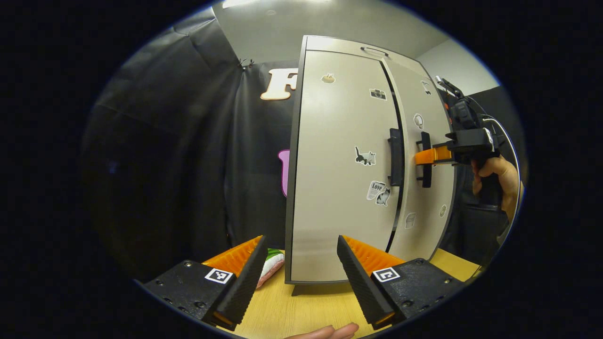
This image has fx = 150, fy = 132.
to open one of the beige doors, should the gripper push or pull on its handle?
Pull
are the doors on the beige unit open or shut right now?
They look shut.
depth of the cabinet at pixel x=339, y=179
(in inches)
12.3
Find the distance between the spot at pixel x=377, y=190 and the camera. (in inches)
12.3
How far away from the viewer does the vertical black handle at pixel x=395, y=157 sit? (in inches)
10.9
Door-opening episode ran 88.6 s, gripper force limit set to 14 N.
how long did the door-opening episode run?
It ran for 88.6 s.
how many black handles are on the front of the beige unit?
Two handles
